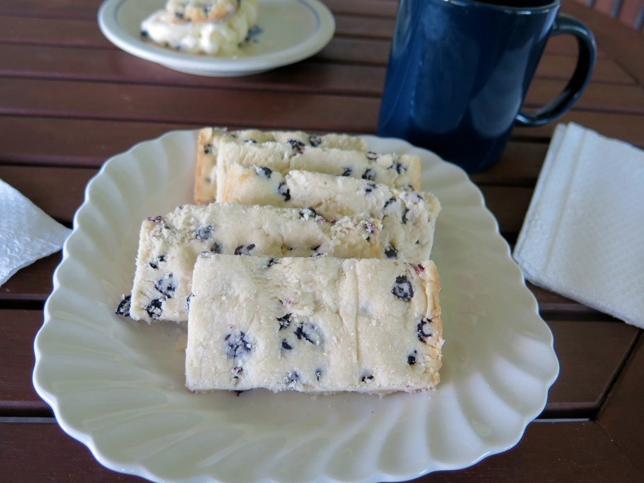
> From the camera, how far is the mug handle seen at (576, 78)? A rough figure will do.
Approx. 409 millimetres
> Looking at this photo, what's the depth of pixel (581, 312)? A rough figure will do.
Approx. 350 millimetres
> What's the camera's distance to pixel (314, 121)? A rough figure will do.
Approx. 445 millimetres
